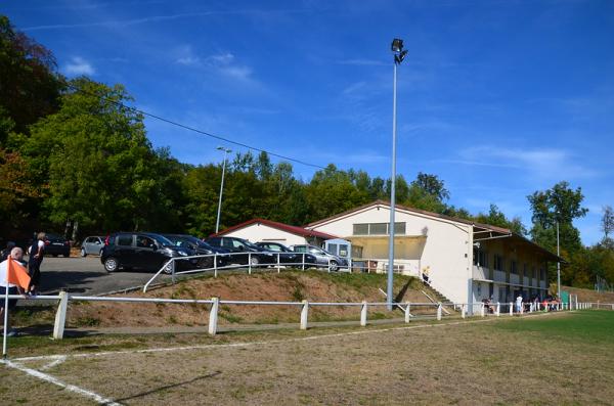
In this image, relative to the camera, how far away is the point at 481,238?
119ft

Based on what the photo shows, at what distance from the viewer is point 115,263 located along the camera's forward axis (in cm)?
2064

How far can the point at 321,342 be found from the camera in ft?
41.5

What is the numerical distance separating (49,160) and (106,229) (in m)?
8.19

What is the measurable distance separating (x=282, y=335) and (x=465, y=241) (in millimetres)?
25629

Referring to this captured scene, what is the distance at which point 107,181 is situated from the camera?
45.3 metres

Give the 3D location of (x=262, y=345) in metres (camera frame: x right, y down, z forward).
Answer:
(-1.00, 3.18, 11.53)

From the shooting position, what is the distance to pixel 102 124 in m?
47.6

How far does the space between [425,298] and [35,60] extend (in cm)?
4211

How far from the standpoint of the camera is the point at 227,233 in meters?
43.5

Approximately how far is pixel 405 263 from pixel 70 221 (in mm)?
30577

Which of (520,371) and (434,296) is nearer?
(520,371)

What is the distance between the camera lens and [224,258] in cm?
2342

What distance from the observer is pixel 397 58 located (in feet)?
84.2

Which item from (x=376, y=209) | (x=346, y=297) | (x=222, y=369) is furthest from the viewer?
(x=376, y=209)

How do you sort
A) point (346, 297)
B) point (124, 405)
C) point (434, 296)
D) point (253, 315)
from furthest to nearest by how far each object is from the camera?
point (434, 296) → point (346, 297) → point (253, 315) → point (124, 405)

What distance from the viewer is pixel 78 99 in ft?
159

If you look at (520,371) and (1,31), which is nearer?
(520,371)

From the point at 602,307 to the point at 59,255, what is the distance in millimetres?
61490

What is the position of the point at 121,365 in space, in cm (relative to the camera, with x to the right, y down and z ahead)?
(-288, 252, 800)

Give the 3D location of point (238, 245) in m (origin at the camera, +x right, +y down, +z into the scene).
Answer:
(-3.79, 2.39, 28.70)

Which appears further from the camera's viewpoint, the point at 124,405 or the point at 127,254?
the point at 127,254

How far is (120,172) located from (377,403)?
4382cm
